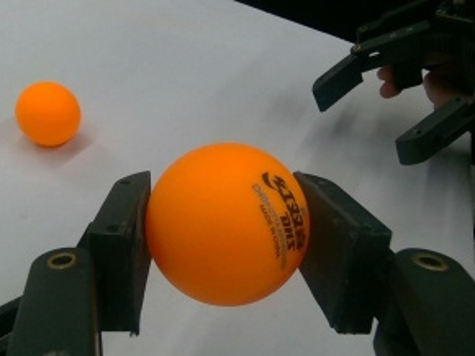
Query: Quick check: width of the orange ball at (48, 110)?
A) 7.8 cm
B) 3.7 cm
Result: B
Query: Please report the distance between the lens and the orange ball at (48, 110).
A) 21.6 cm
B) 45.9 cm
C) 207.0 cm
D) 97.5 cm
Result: A
